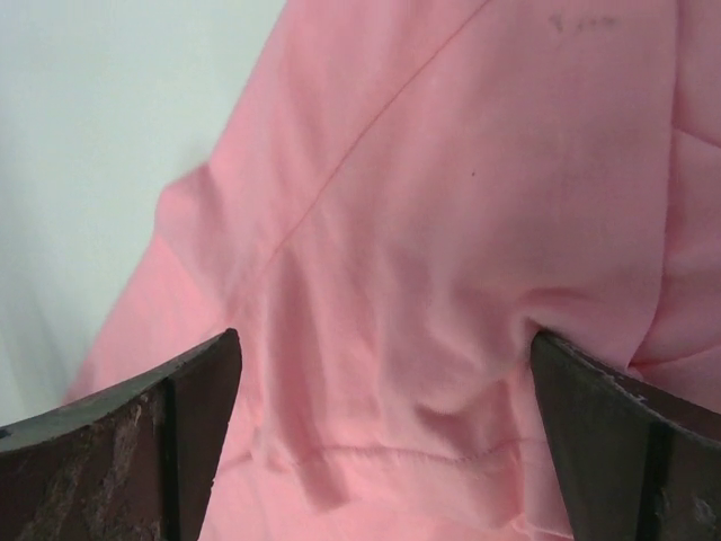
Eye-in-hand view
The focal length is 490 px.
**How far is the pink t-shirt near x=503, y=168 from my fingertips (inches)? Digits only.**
2.4

